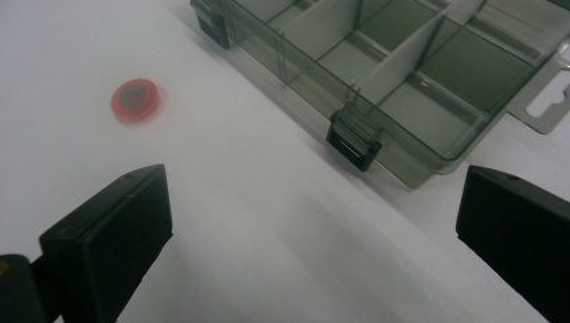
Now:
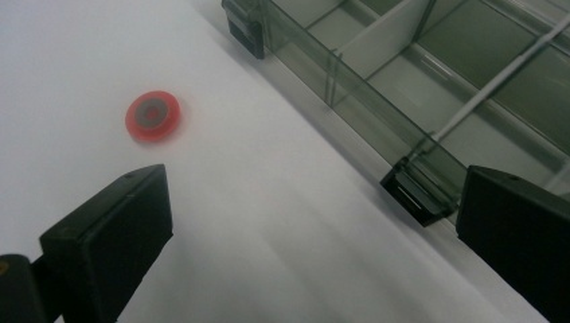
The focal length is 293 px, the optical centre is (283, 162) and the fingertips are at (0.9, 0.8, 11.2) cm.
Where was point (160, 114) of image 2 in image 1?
[141, 97]
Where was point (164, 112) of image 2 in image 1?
[144, 95]
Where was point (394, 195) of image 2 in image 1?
[338, 149]
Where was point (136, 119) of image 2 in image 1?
[120, 102]
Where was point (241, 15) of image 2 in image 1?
[206, 10]
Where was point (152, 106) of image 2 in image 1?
[134, 91]
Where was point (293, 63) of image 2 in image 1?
[252, 49]
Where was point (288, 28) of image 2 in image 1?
[243, 17]
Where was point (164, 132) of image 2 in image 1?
[145, 112]
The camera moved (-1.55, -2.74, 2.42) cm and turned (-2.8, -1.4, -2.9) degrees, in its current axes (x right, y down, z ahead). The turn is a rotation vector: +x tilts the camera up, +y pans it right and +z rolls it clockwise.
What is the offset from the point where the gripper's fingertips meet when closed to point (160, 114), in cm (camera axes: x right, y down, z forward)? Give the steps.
Same point in image 1: (141, 97)
Lens distortion: small
With the camera's turn undone = (141, 97) rotated by (2.8, 1.4, 2.9) degrees = (152, 76)
Shift in y = 76 - 114 = -38 px
Pixels from centre = 76 - 162 = -86 px
Depth = (focal length * move down - pixels from centre * move ahead) / shift = (293 * (-2.74) - (-86) * 2.42) / (-38) = (-802.82 - (-208.12)) / (-38) = -594.7 / (-38) = 15.7 cm
Right of the camera = (x - centre x) * depth / focal length = (160 - 283) * 15.7 / 293 = -6.6 cm
Down from the camera = (y - centre y) * depth / focal length = (114 - 162) * 15.7 / 293 = -2.6 cm
Offset = (right, down, depth) - fingertips = (-6.6, -2.6, 15.7) - (0.9, 0.8, 11.2) = (-7.5, -3.4, 4.5) cm
If I closed now, would that point be between the fingertips? no
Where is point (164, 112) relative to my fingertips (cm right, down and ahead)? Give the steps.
Same point in image 1: (144, 95)
Lens distortion: small
With the camera's turn undone = (144, 95) rotated by (2.8, 1.4, 2.9) degrees = (155, 74)
Shift in y = 74 - 112 = -38 px
Pixels from centre = 74 - 162 = -88 px
Depth = (focal length * move down - pixels from centre * move ahead) / shift = (293 * (-2.74) - (-88) * 2.42) / (-38) = (-802.82 - (-212.96)) / (-38) = -589.86 / (-38) = 15.5 cm
Right of the camera = (x - centre x) * depth / focal length = (164 - 283) * 15.5 / 293 = -6.3 cm
Down from the camera = (y - centre y) * depth / focal length = (112 - 162) * 15.5 / 293 = -2.6 cm
Offset = (right, down, depth) - fingertips = (-6.3, -2.6, 15.5) - (0.9, 0.8, 11.2) = (-7.2, -3.4, 4.3) cm
If I closed now, would that point be between the fingertips? no
